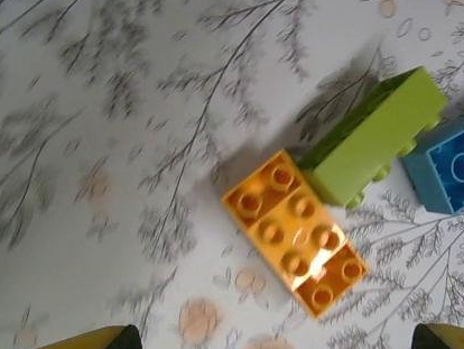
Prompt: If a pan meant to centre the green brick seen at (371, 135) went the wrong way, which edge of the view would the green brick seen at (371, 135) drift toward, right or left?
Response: right

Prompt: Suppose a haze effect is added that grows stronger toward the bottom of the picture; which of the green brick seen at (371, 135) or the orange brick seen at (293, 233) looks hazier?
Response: the orange brick

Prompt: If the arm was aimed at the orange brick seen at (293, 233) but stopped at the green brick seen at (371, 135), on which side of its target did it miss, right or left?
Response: right

